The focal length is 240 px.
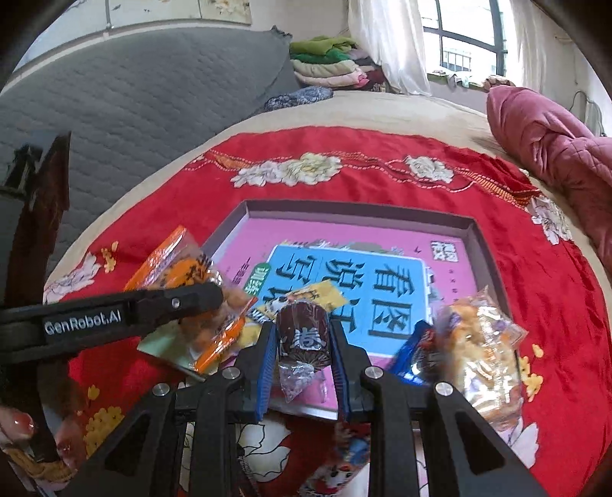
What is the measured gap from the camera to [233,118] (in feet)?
2.83

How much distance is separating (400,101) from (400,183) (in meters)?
1.03

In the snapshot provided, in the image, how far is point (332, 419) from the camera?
0.12 metres

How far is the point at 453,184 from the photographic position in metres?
0.32

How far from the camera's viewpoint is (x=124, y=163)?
1.576 feet

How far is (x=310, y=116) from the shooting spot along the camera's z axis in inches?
29.10

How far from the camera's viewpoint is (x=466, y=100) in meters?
1.61

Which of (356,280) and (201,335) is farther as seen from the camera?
(356,280)

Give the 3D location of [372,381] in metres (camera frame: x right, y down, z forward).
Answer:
(0.024, 0.040, 0.073)

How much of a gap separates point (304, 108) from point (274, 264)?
3.204 ft

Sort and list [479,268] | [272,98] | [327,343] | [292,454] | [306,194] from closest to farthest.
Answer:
[327,343] < [292,454] < [479,268] < [306,194] < [272,98]

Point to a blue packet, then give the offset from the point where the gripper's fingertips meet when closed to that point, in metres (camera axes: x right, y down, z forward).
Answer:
(415,352), offset (0.077, 0.022, 0.013)

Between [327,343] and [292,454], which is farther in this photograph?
[292,454]

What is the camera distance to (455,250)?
0.23 m

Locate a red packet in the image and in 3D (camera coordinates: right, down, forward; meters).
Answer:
(352,451), at (0.024, 0.091, 0.088)

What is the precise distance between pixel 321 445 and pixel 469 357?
0.11 m

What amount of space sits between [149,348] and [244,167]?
402 millimetres

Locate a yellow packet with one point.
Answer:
[318,296]

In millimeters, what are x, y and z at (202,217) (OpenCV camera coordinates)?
(-152, -75, 327)

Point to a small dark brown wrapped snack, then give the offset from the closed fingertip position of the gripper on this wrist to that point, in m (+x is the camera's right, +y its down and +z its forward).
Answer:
[302, 333], offset (-0.001, -0.007, -0.028)

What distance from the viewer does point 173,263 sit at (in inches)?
5.47
